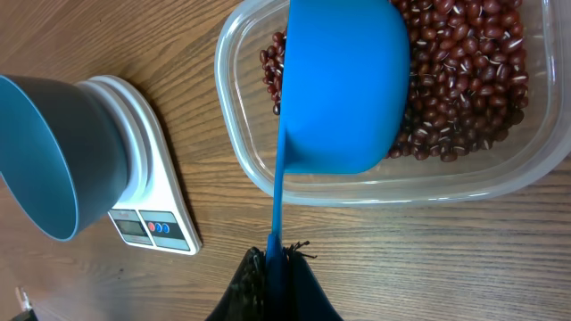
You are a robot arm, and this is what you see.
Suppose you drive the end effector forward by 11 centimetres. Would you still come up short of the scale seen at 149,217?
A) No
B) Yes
B
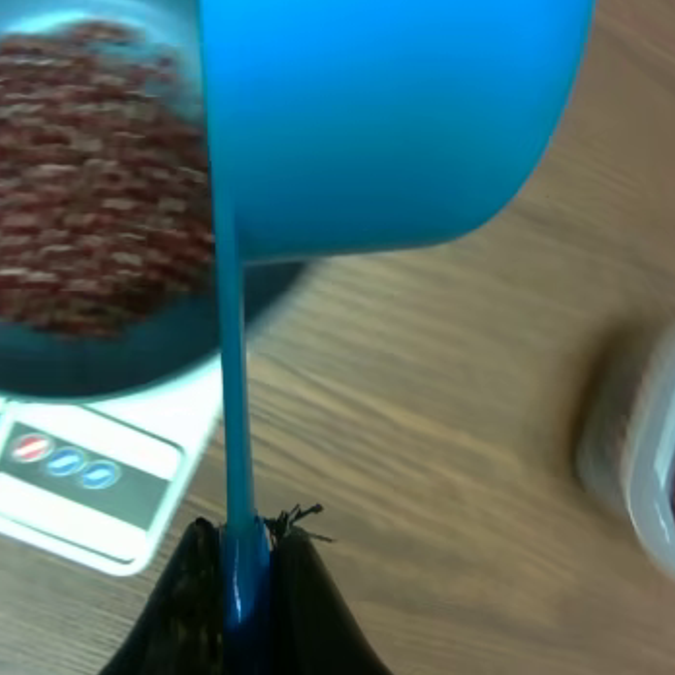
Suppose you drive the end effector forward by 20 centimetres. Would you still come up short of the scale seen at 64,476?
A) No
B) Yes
A
